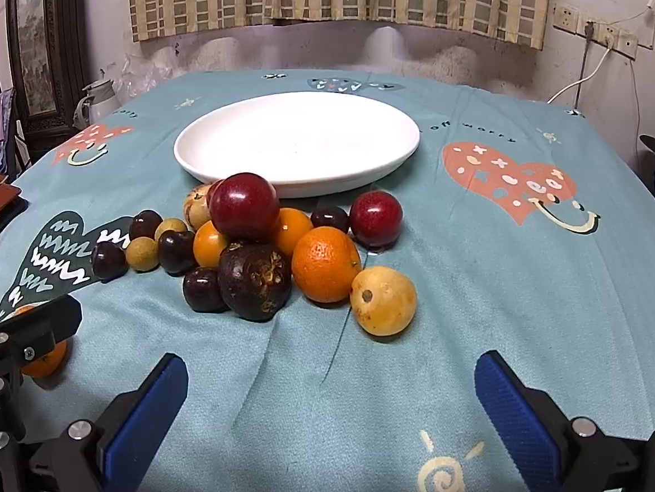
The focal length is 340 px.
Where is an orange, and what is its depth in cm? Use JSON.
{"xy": [327, 259], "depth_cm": 19.0}
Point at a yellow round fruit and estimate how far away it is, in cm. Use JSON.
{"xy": [140, 254], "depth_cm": 21.8}
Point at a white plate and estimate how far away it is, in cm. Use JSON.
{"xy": [311, 143], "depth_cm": 36.7}
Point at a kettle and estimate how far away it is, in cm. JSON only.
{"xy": [100, 100], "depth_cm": 80.0}
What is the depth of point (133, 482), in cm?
6.0
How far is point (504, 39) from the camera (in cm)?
74.8
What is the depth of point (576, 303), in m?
0.19
